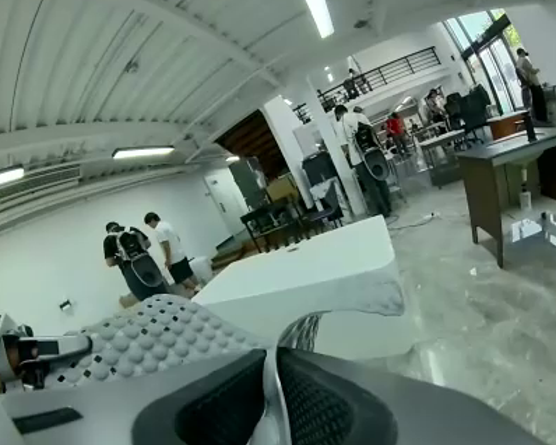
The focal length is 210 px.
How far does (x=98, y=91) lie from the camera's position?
1.667m

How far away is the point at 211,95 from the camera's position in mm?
3100

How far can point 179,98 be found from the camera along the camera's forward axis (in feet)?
8.958

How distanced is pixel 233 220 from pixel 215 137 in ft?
7.528

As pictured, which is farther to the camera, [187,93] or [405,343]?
[187,93]

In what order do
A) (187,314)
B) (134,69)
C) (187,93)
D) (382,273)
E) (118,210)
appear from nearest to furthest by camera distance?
(187,314)
(382,273)
(134,69)
(187,93)
(118,210)

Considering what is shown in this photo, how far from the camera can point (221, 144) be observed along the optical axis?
4.953 meters

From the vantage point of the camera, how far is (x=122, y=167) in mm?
3561

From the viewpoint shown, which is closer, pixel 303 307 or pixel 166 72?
pixel 303 307

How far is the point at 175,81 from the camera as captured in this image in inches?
91.08

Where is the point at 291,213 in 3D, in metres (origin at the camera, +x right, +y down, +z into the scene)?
(0.256, -0.179, 4.062)

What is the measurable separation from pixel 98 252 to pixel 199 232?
2.394 metres

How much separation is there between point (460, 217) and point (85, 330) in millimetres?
2854

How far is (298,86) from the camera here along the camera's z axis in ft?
11.286

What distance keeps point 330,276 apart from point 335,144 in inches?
122.53

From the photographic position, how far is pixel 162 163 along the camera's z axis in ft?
14.572

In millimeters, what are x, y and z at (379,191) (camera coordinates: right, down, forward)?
(1470, -473, 2913)

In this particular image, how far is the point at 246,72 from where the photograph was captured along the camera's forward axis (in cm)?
288.3

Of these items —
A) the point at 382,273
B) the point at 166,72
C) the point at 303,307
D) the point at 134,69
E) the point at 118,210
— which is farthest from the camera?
the point at 118,210

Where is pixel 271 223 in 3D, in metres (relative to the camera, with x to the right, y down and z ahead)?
(-0.129, 0.011, 4.309)

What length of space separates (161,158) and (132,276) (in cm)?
277.2

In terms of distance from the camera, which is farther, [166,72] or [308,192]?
[308,192]

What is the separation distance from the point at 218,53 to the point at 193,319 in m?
3.000
